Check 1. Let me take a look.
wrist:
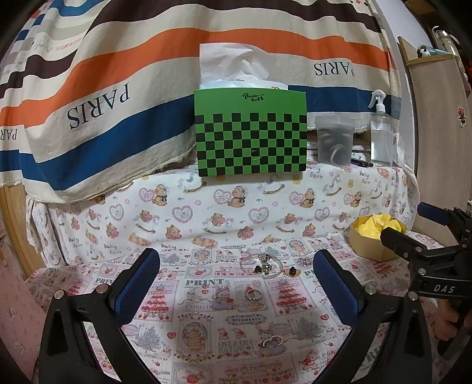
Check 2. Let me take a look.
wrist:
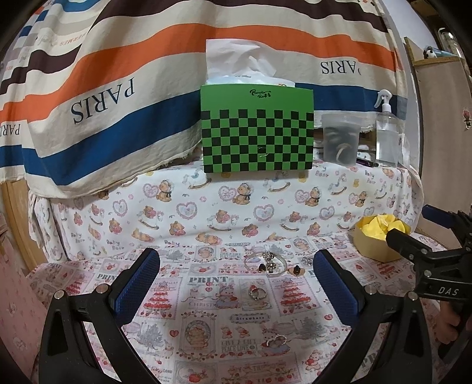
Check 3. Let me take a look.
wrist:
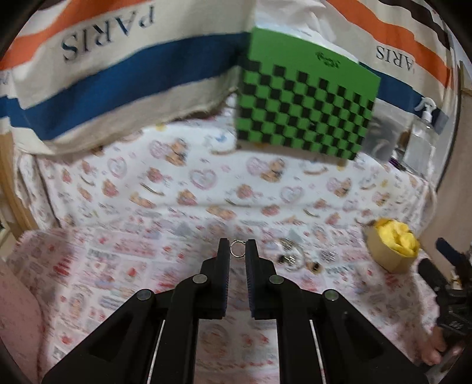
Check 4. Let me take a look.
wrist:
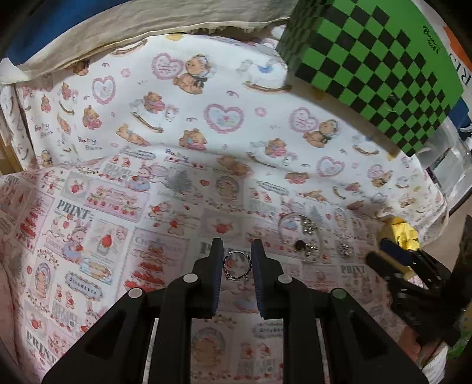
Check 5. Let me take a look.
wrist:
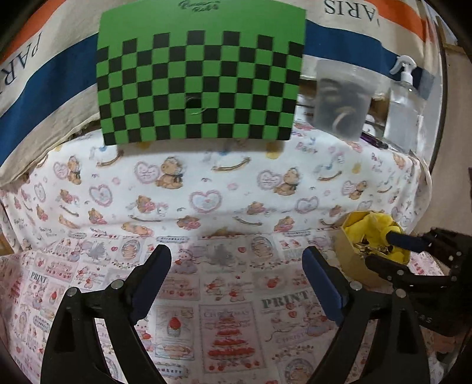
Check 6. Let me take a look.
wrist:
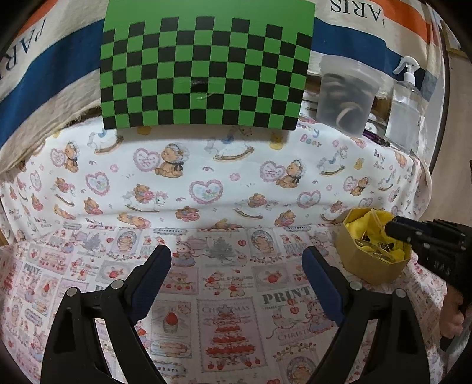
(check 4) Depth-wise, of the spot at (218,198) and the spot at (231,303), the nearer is the spot at (231,303).
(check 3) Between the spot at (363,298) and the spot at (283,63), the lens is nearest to the spot at (283,63).
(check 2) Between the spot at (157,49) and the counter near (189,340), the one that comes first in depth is the counter near (189,340).
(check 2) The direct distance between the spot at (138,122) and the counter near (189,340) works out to 30.4cm.
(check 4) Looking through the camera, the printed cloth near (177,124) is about 16.5cm away.
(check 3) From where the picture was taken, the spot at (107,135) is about 18.8cm away.
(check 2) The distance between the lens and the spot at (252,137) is 25.2cm.
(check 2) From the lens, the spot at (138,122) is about 24.2cm away.
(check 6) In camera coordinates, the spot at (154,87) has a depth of 11.1cm.
